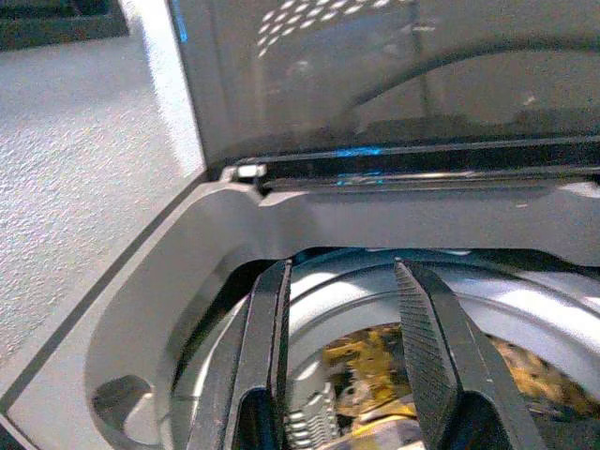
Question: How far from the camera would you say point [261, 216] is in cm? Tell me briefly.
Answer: Somewhere near 37.4 centimetres.

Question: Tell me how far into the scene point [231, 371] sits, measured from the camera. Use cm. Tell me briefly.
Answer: Roughly 7.0 centimetres from the viewpoint.

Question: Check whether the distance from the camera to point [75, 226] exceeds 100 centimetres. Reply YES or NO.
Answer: NO.

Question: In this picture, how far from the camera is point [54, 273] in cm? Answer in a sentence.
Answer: The camera is 40.2 centimetres from point [54, 273].

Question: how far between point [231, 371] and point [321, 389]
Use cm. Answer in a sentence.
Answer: It comes to 49.5 centimetres.

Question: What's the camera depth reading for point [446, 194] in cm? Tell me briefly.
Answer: 32.6 centimetres, roughly.

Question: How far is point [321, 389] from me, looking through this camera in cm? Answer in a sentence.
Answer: It's roughly 51.9 centimetres from the lens.

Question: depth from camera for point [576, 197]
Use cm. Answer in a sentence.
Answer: I'd estimate 29.1 centimetres.

